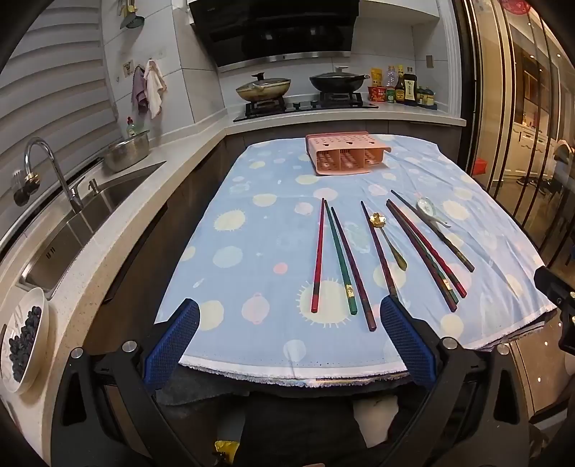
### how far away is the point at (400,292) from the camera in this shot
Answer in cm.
24.2cm

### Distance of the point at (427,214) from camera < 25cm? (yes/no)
No

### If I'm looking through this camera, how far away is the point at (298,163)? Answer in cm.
57.4cm

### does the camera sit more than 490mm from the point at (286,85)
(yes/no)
Yes

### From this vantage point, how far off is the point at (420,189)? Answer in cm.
41.6cm

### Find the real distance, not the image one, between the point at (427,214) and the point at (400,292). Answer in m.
0.184m

